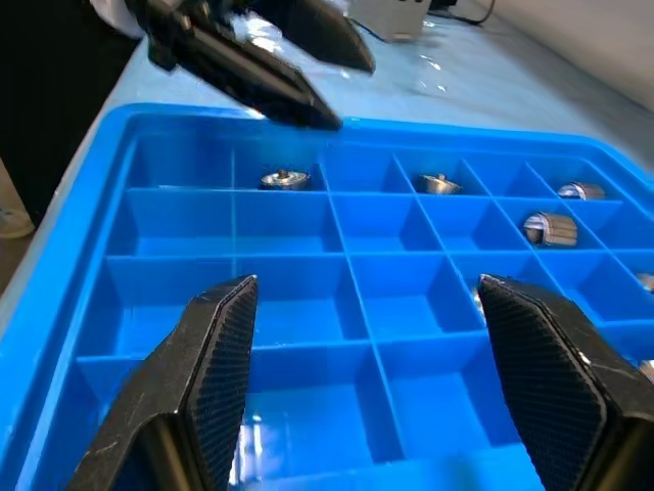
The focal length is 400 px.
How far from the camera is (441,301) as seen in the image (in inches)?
8.38

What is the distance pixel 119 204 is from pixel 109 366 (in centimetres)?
8.6

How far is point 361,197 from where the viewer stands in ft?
0.777

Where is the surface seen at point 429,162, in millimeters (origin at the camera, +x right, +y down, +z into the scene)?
(79, -59, 287)

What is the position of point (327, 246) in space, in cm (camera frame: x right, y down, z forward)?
(0.5, 0.1, 23.3)

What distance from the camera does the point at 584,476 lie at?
63 millimetres

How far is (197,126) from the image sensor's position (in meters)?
0.242

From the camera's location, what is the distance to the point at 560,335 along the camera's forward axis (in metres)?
0.070

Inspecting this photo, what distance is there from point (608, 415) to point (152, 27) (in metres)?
0.185

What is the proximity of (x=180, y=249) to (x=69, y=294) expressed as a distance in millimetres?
81

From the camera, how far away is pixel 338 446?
6.25 inches

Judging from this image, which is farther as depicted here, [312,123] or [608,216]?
[608,216]

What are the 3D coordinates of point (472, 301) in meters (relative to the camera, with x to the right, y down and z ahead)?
(0.074, 0.027, 0.193)

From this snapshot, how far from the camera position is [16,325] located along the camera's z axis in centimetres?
12.7

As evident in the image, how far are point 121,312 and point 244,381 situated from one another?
123 millimetres

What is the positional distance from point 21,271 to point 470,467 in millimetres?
222

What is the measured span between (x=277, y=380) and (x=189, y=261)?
2.55 inches

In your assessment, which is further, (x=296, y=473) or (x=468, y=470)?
(x=296, y=473)

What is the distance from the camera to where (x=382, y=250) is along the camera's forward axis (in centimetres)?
25.2

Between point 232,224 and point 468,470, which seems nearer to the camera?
point 468,470

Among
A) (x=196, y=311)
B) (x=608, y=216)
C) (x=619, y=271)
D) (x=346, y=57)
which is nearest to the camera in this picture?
(x=196, y=311)

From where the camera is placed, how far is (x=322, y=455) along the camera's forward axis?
15.5 centimetres

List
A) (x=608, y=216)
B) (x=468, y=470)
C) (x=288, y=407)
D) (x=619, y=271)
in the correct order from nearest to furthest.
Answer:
(x=468, y=470)
(x=288, y=407)
(x=619, y=271)
(x=608, y=216)
